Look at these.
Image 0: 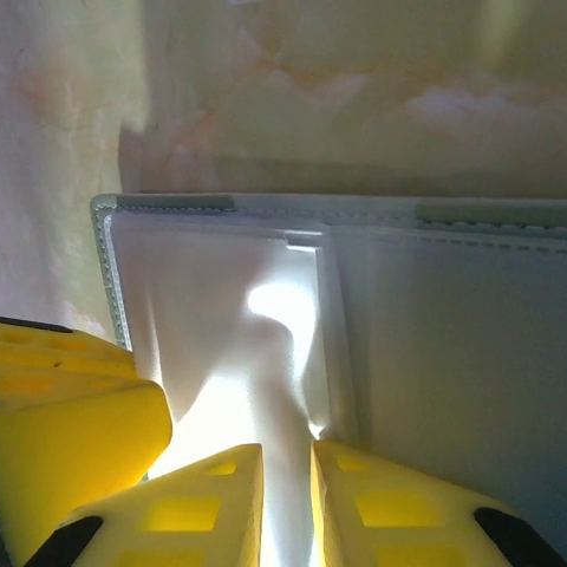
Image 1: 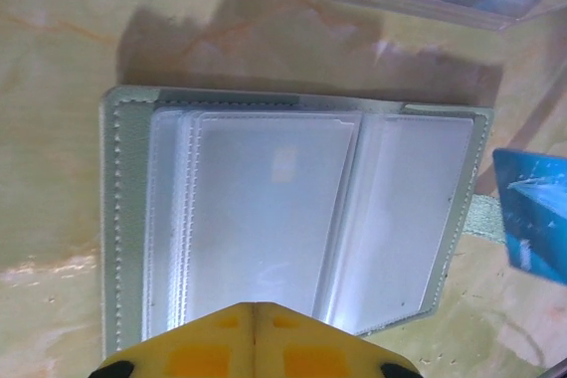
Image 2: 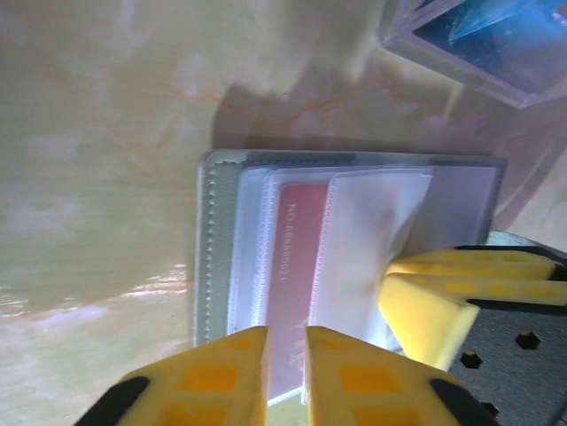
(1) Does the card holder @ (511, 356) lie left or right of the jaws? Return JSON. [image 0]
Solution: {"result": "right"}
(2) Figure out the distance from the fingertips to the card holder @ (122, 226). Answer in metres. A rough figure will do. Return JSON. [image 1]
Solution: {"result_m": 0.04}
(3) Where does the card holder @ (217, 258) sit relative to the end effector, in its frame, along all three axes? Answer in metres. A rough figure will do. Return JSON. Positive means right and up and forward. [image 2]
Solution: {"right_m": -0.02, "up_m": 0.00, "forward_m": 0.02}
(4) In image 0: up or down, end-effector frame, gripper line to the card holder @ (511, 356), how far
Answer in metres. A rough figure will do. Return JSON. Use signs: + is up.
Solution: {"up_m": 0.04}
